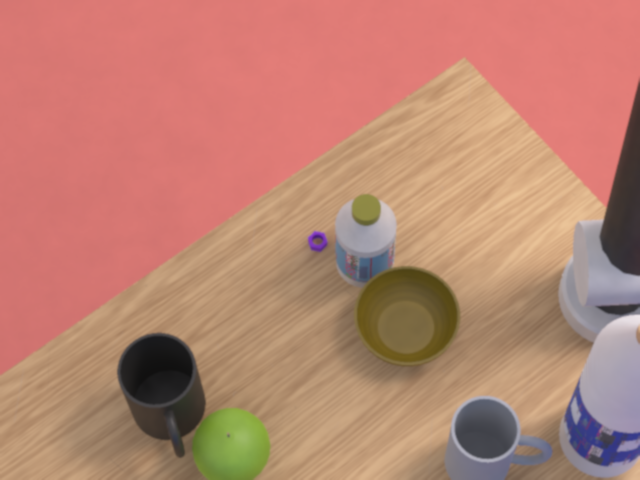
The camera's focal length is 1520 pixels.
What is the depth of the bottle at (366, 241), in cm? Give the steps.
Physical span ≈ 6.2 cm
Endpoints: (335, 241), (395, 241)
Span in the image = 395 - 335 = 60 px
Distance from the camera = focal length × physical span / span in the image = 1520 × 6.2 / 60 = 157.1 cm
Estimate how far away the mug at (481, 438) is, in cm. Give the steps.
Physical span ≈ 9.2 cm
Endpoints: (448, 438), (540, 438)
Span in the image = 540 - 448 = 92 px
Distance from the camera = focal length × physical span / span in the image = 1520 × 9.2 / 92 = 152.0 cm
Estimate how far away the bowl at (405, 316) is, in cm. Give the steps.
Physical span ≈ 11.1 cm
Endpoints: (354, 316), (459, 316)
Span in the image = 459 - 354 = 105 px
Distance from the camera = focal length × physical span / span in the image = 1520 × 11.1 / 105 = 160.7 cm
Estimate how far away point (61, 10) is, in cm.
269.8
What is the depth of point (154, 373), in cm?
161.3
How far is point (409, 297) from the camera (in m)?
1.642
